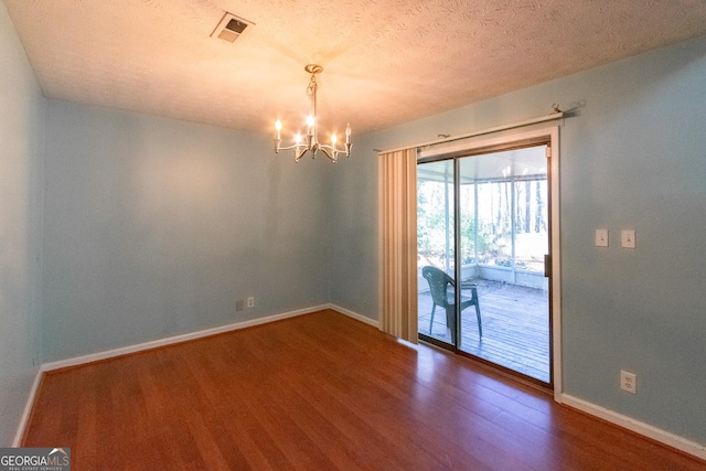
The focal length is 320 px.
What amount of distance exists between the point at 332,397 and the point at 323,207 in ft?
8.96

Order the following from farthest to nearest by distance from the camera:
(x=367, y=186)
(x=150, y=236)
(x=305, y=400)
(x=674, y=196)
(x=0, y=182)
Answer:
1. (x=367, y=186)
2. (x=150, y=236)
3. (x=305, y=400)
4. (x=674, y=196)
5. (x=0, y=182)

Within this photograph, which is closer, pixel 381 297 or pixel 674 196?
pixel 674 196

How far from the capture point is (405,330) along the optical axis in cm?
351

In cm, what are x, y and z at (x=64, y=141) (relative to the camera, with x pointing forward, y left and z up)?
(285, 258, 84)

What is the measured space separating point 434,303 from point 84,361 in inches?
138

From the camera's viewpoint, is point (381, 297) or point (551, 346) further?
point (381, 297)

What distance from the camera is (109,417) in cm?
219

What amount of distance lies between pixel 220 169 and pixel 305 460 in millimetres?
3047

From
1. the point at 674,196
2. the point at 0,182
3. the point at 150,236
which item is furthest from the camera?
the point at 150,236

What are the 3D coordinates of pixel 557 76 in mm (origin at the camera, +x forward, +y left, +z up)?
(2367, -1519, 1179)

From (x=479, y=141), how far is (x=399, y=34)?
55.5 inches

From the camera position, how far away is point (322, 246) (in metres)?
4.62

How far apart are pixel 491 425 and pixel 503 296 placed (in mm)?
1451

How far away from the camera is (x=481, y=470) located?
175cm

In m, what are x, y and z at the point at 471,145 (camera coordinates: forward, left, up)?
(2.95, -1.10, 0.84)

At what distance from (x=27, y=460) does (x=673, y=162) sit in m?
4.04

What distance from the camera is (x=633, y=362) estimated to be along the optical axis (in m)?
2.09

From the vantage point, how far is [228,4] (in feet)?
5.14

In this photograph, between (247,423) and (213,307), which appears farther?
(213,307)

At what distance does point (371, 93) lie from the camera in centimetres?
271

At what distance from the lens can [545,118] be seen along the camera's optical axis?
2.37 metres

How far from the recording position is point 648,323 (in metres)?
2.03
